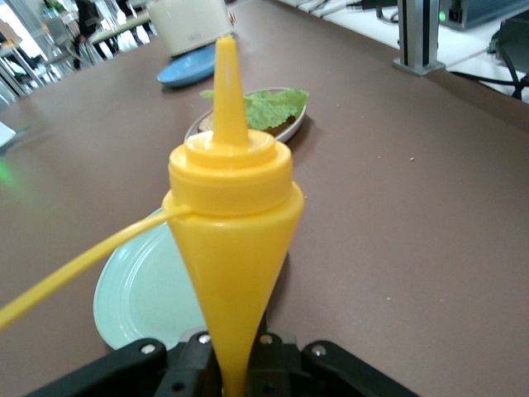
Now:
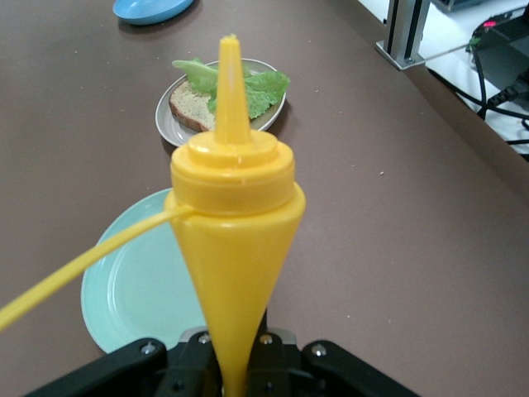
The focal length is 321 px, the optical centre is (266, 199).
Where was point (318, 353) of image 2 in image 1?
on the gripper
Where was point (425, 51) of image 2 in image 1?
[444, 61]
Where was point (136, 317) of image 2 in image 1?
[149, 317]
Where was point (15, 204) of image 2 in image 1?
[53, 231]
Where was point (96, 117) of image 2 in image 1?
[133, 156]
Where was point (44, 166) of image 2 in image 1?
[83, 198]
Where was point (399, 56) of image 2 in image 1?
[417, 65]
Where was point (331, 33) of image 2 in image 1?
[348, 63]
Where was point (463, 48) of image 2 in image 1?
[484, 52]
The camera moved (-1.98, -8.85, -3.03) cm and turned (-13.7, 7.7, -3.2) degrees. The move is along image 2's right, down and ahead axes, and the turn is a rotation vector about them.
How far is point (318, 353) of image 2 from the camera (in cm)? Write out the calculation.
Match in image 1: it moves with the camera, so can't triangulate
Depth by eye ≈ 10.7 cm
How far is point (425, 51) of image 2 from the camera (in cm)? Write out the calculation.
Match in image 1: (444, 61)
Lens distortion: small
With the camera's turn undone = (444, 61) rotated by (13.7, -7.7, 3.2) degrees = (421, -18)
Shift in y = -18 - 51 = -69 px
Pixels from centre = -18 - 199 = -217 px
Depth = (focal length * move down - pixels from centre * move ahead) / shift = (321 * (-8.85) - (-217) * (-3.03)) / (-69) = (-2840.85 - 657.51) / (-69) = -3498.36 / (-69) = 50.7 cm
